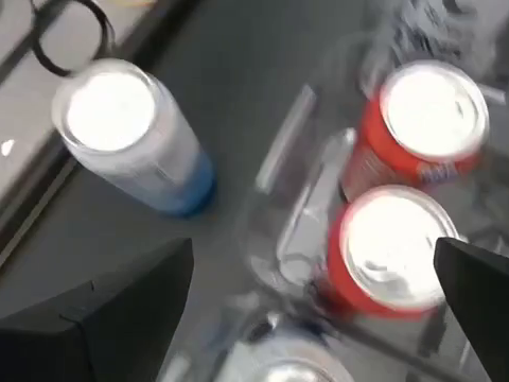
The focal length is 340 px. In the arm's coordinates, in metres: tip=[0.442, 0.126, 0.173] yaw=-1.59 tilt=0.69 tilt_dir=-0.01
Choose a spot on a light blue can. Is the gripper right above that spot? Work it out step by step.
Light blue can: pixel (121, 123)
Going straight down, the gripper lands at: (303, 292)
Offset right in the image ≈ -0.097 m
Offset up in the image ≈ 0.076 m
Image right, in the arm's axes = (cos(yaw), sin(yaw)) = (cos(-1.59), sin(-1.59)) = (-0.019, -1.000)
Image up, in the arm's axes = (-sin(yaw), cos(yaw)) = (1.000, -0.019)
Move = offset right × image right + offset up × image up = -0.097 × (-0.019, -1.000) + 0.076 × (1.000, -0.019) = (0.078, 0.096) m
Goal = tip + move = (0.442, 0.126) + (0.078, 0.096) = (0.520, 0.222) m
Length of the move = √(0.078² + 0.096²) = 0.124 m
Lined up (within 0.02 m)? 0.124 ≥ 0.02, so no
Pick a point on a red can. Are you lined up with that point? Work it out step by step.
Red can: pixel (423, 134)
Going straight down, the gripper lands at: (303, 292)
Offset right in the image ≈ 0.056 m
Offset up in the image ≈ 0.066 m
Image right, in the arm's axes = (cos(yaw), sin(yaw)) = (cos(-1.59), sin(-1.59)) = (-0.019, -1.000)
Image up, in the arm's axes = (-sin(yaw), cos(yaw)) = (1.000, -0.019)
Move = offset right × image right + offset up × image up = 0.056 × (-0.019, -1.000) + 0.066 × (1.000, -0.019) = (0.065, -0.057) m
Goal = tip + move = (0.442, 0.126) + (0.065, -0.057) = (0.507, 0.069) m
Length of the move = √(0.065² + (-0.057)²) = 0.086 m
Lined up (within 0.02 m)? 0.086 ≥ 0.02, so no
